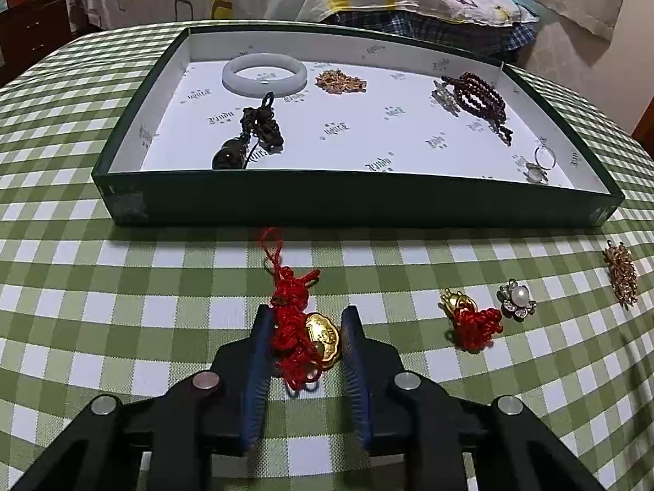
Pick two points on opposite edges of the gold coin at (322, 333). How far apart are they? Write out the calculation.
Physical span ≈ 2.0 cm
Edge pixels: (313, 313), (336, 361)
Span in the image = √((336 − 313)² + (361 − 313)²) = 53 px
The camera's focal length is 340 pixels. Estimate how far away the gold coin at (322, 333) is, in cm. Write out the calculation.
Distance from the camera = focal length × physical span ÷ span in the image = 340 × 2.0 ÷ 53 = 12.8 cm
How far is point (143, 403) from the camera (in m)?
0.072
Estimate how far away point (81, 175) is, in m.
0.170
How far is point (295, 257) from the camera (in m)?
0.150
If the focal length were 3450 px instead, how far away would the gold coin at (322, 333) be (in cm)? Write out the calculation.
Distance from the camera = focal length × physical span ÷ span in the image = 3450 × 2.0 ÷ 53 = 130.2 cm
